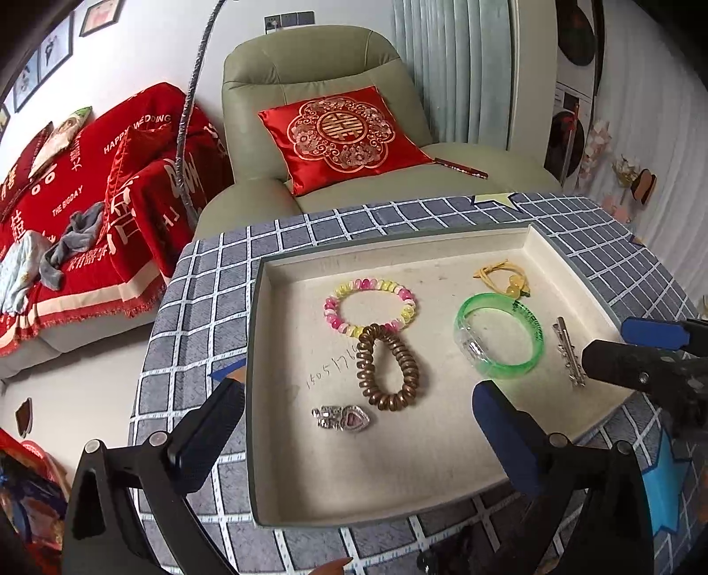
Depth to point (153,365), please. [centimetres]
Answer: ~19.3 cm.
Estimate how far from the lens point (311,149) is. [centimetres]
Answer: ~64.7 cm.
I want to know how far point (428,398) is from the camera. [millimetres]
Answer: ~167 mm.
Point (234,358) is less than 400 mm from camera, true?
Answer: Yes.
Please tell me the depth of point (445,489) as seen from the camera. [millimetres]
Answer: ~126 mm.
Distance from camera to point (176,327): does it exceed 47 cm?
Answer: No.
